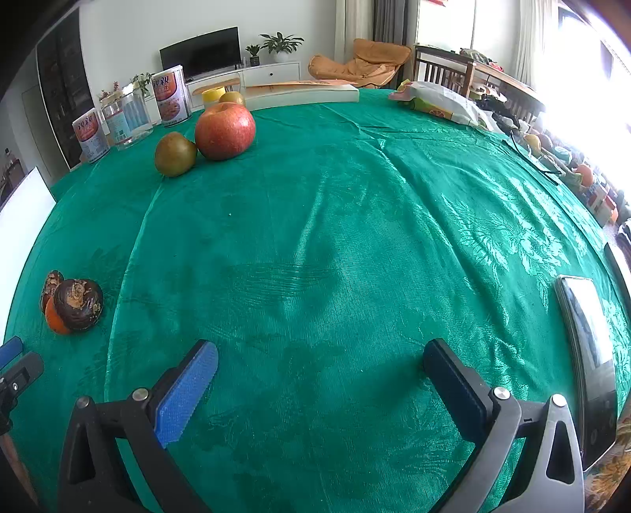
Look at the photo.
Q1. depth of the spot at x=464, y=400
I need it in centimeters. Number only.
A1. 6.7

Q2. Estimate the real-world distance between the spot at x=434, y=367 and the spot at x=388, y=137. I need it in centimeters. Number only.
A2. 26.3

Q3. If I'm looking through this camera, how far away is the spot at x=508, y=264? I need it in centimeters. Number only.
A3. 14.0

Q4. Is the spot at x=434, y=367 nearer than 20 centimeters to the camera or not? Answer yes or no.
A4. Yes

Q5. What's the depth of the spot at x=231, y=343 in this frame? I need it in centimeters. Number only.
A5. 11.4

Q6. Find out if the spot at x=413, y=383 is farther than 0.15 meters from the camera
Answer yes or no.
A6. No

